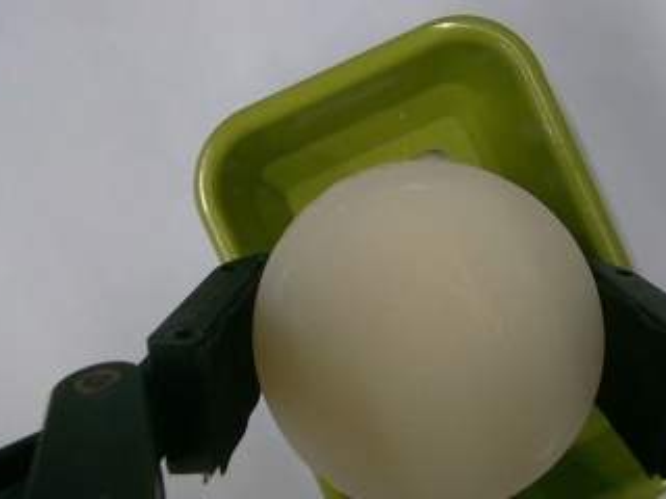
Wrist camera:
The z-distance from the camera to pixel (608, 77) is 13.2cm.
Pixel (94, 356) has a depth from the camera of 15.9cm.
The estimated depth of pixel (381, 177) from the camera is 7.4cm.
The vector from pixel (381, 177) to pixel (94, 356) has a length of 13.1cm.
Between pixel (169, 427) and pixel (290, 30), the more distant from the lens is pixel (290, 30).
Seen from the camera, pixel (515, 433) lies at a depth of 6.9cm.
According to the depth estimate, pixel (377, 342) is 7.1cm from the camera.
